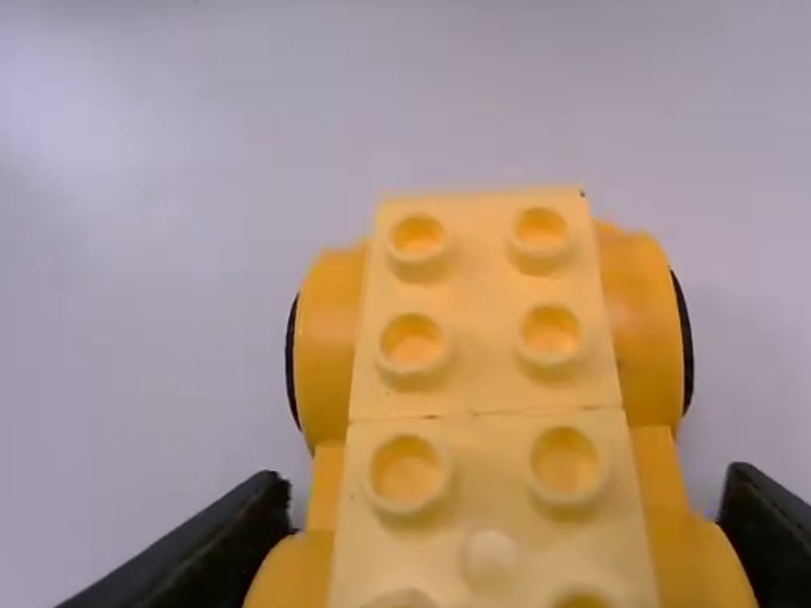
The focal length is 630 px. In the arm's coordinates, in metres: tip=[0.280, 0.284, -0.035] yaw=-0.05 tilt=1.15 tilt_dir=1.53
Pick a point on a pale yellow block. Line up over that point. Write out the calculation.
Pale yellow block: at (483, 522)
Spot straight below the gripper: (505, 503)
Error right in the image ≈ -0.001 m
Error up in the image ≈ -0.013 m
Image right, in the arm's axes = (cos(yaw), sin(yaw)) = (cos(-0.05), sin(-0.05)) = (0.999, -0.050)
Image up, in the arm's axes = (-sin(yaw), cos(yaw)) = (0.050, 0.999)
Move = error right × image right + error up × image up = -0.001 × (0.999, -0.050) + (-0.013) × (0.050, 0.999) = (-0.002, -0.013) m
Goal = tip + move = (0.280, 0.284) + (-0.002, -0.013) = (0.278, 0.271) m
Distance to move = √((-0.002)² + (-0.013)²) = 0.013 m
Lined up before moving (within 0.02 m)? 0.013 < 0.02, so yes
